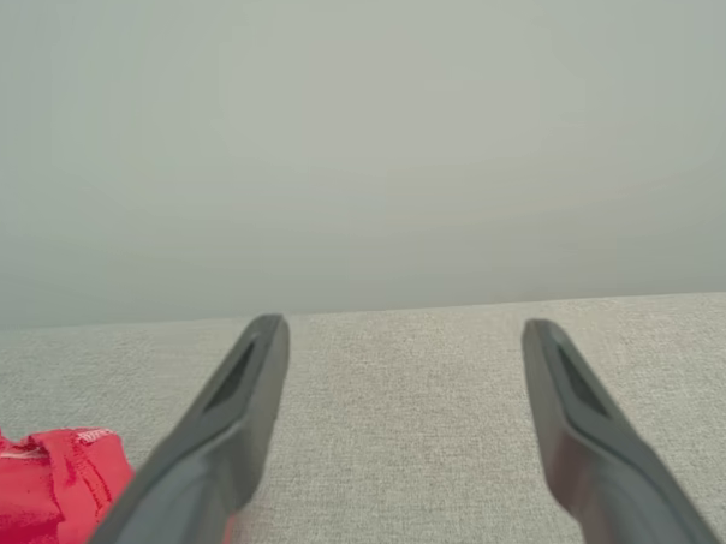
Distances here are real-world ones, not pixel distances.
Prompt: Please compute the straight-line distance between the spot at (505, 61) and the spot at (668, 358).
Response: 12.8 in

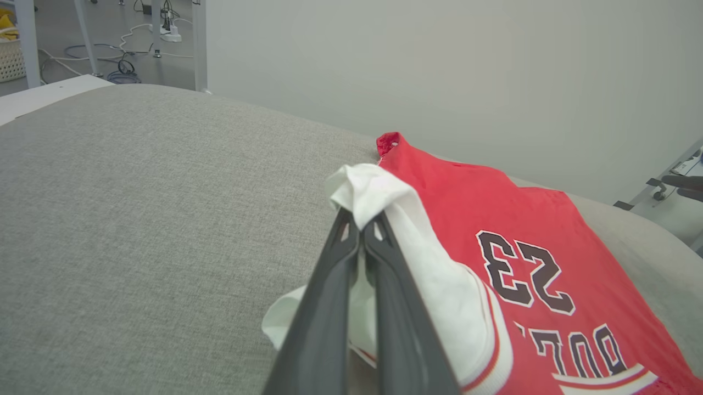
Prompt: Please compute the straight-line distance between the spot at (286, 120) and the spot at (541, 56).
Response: 20.8 in

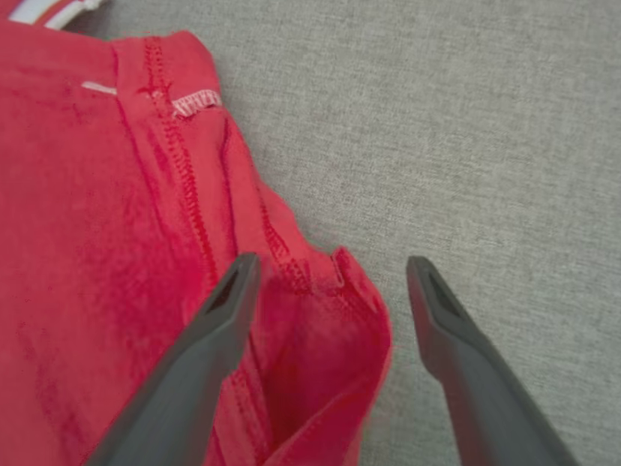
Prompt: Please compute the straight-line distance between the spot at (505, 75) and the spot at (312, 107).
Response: 3.2 in

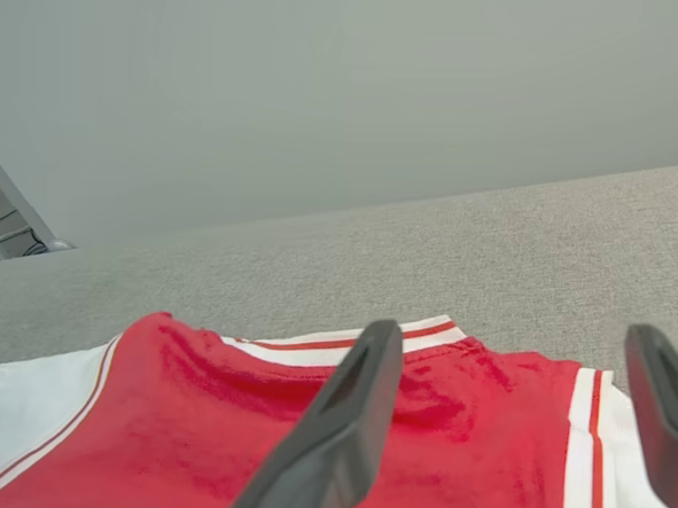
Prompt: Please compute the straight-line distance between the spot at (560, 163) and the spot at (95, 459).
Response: 20.7 in

